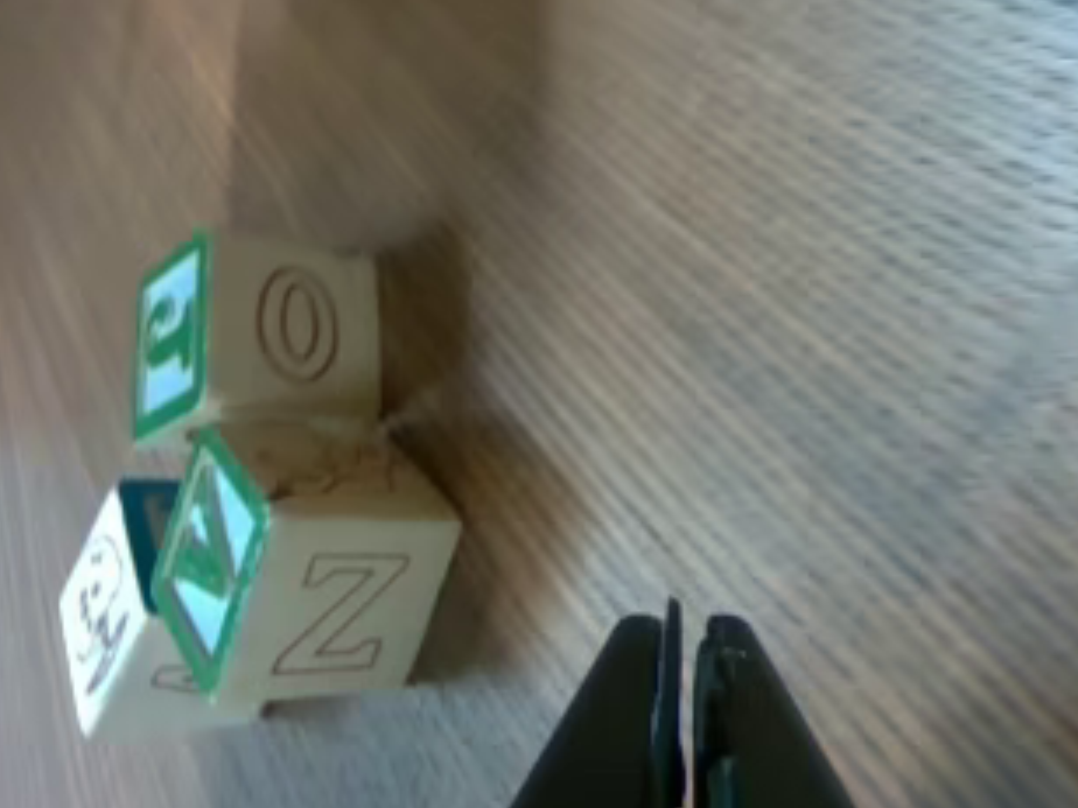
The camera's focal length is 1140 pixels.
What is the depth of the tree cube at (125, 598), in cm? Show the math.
Actual span ≈ 3.6 cm
Edge pixels: (97, 521), (173, 728)
Apparent span = sqrt((173 - 97)^2 + (728 - 521)^2) = 221 px
Depth = focal length * actual span / apparent span = 1140 * 3.6 / 221 = 18.6 cm
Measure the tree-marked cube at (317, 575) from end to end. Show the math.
Actual span ≈ 3.9 cm
Edge pixels: (172, 530), (429, 611)
Apparent span = sqrt((429 - 172)^2 + (611 - 530)^2) = 269 px
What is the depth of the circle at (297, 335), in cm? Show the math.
Actual span ≈ 1.8 cm
Edge pixels: (297, 271), (297, 383)
Apparent span = 383 - 271 = 112 px
Depth = focal length * actual span / apparent span = 1140 * 1.8 / 112 = 18.3 cm
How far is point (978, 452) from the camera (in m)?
0.11
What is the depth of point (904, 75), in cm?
12.2
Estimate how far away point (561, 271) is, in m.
0.16
